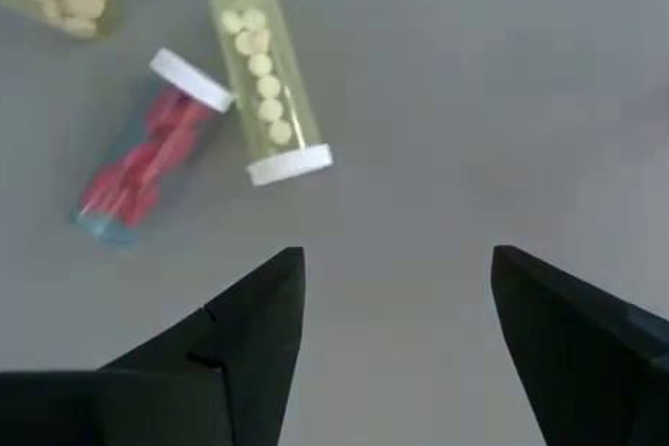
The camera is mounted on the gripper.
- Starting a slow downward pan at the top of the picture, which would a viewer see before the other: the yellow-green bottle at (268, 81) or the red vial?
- the yellow-green bottle
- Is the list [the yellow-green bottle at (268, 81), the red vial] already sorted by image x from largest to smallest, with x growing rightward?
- yes
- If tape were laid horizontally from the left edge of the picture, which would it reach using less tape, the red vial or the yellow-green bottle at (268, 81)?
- the red vial
